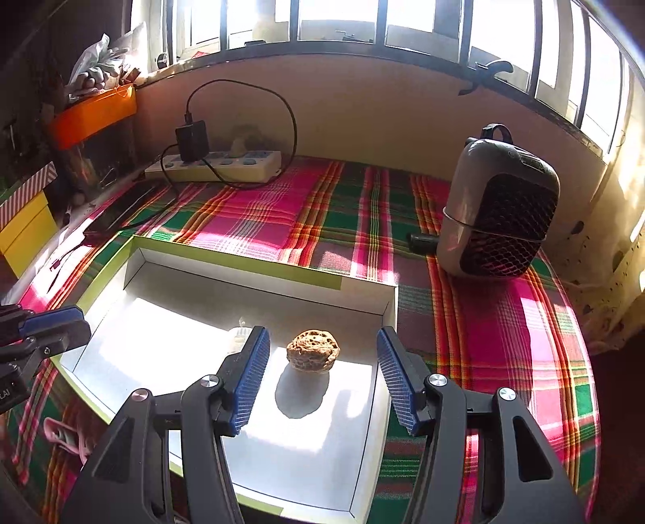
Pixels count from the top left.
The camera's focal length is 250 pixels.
Prompt: Sweeping your gaze up the frame from its lower edge, which would you notice first, the power strip or the walnut?
Response: The walnut

Prompt: If this were one lens of a stereo pair, which would show the smaller disparity between left and right images: the grey portable speaker or the power strip?
Response: The power strip

Prompt: Suppose a leash fixed at the camera lets a toy go as far as the power strip at most. Could the toy get to the grey portable speaker?
Response: Yes

Prompt: Going to the grey portable speaker after the power strip, would the gripper head right or left?
Response: Right

Prompt: Ranking the objects by how close they appear to the image's bottom edge, closest first, does the grey portable speaker rank above the walnut?
Response: No

Prompt: If every pixel's y is replaced by the image height minus y, which side of the walnut does the grey portable speaker land on, right or left?
Response: Right

